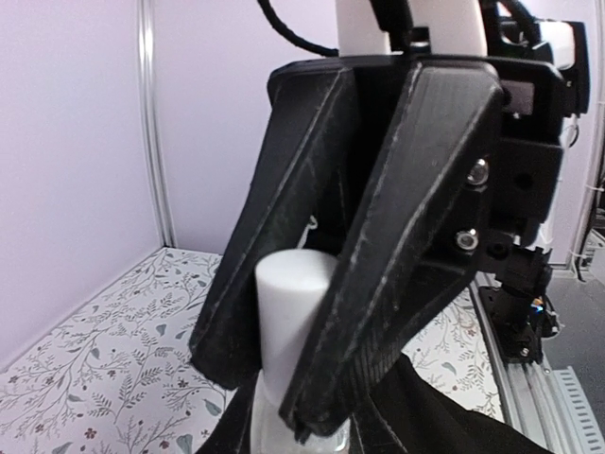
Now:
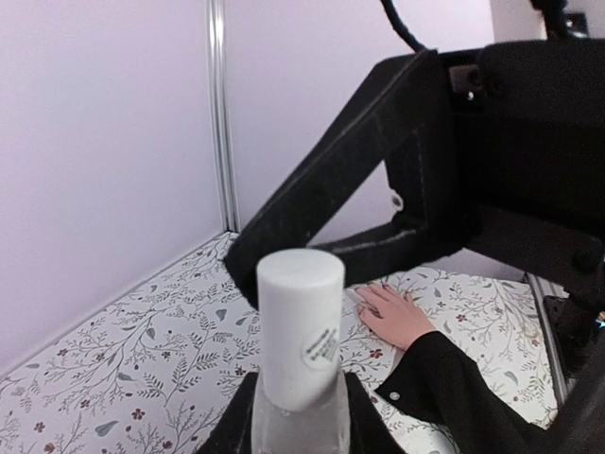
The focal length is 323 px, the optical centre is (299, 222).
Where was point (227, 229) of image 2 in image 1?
[164, 244]
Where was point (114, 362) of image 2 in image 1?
[63, 385]
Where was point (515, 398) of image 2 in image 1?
[454, 387]
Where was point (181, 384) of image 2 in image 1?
[128, 400]
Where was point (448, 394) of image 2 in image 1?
[383, 390]
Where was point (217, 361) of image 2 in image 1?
[160, 376]
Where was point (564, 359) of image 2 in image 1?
[502, 346]
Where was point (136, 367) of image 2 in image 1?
[84, 388]
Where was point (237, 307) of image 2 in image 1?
[176, 322]
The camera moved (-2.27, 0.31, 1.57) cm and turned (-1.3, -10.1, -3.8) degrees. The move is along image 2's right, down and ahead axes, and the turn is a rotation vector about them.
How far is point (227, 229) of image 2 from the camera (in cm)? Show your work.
Same point in image 1: (164, 244)
Lens distortion: too large to triangulate
Depth ≈ 84.7 cm
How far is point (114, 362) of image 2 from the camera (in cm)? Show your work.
Same point in image 1: (63, 385)
Lens distortion: too large to triangulate
Depth ≈ 37.9 cm
